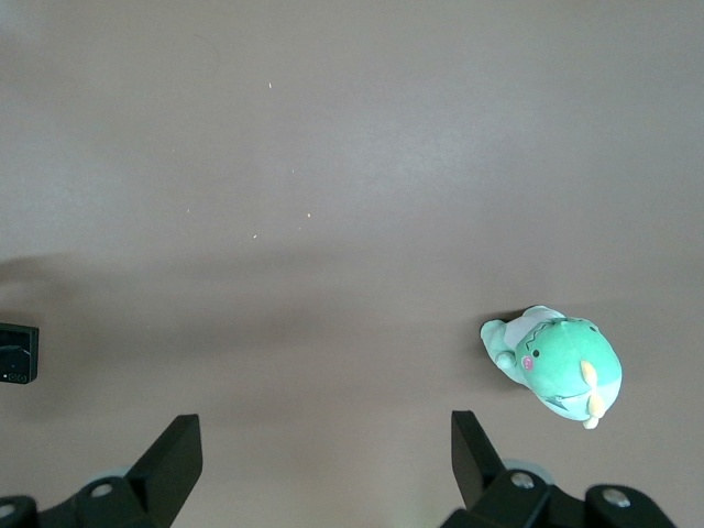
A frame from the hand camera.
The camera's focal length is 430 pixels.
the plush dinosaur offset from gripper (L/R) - right 22 cm
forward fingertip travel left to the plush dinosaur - 28 cm
